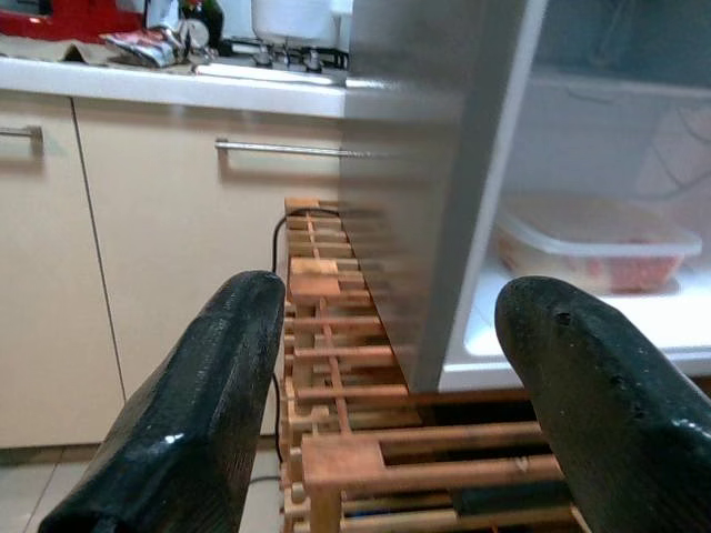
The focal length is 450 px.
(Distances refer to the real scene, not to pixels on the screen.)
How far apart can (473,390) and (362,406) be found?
87 mm

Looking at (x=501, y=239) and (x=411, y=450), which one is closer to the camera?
(x=411, y=450)

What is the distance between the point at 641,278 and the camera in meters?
0.428

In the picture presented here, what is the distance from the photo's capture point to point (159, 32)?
0.680m

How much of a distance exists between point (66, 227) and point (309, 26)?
555mm

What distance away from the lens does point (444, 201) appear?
279mm

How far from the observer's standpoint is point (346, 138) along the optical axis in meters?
0.623

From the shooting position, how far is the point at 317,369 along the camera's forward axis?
416 millimetres

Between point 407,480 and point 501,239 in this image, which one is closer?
point 407,480

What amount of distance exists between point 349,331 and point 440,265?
163mm

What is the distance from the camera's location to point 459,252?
28.6cm

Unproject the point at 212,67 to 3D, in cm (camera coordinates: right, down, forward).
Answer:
(-20.5, -27.9, 64.6)

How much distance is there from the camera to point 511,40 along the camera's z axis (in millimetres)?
229

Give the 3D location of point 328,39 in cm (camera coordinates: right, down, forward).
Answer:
(-5.2, -43.6, 88.2)

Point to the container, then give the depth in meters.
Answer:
[600, 243], 0.400 meters

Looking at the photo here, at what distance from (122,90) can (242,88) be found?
15.5 cm

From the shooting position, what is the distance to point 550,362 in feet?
0.265

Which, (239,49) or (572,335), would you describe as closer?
(572,335)
